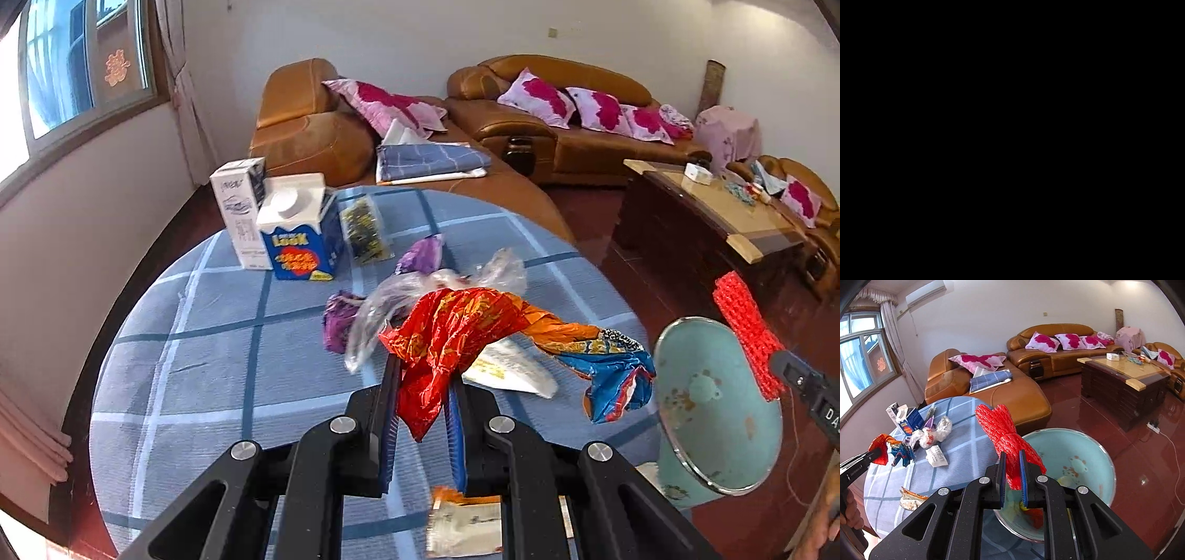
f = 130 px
Operator: Between pixel [1106, 359] and the shiny red floor at [1087, 418], how far is it? (in inches) Reply in plain English.
Robot: Just about 29.4 inches.
Operator: From pixel [1103, 402], how far is pixel [988, 502]? (in inches) Reply in plain English.
Robot: Close to 54.7 inches.
Operator: Distance of pixel [1106, 359] from the lens? (in inches) Reply in plain English.
Robot: About 42.4 inches.
Operator: Looking at this photo, is the shiny red floor at [1087, 418] or pixel [1056, 441] farther from where the picture was taken? Reply in plain English.
Robot: My answer is the shiny red floor at [1087, 418].
Operator: From where this photo was taken, how far away is pixel [1005, 367]? (in inches) Reply in plain English.
Robot: Approximately 65.5 inches.
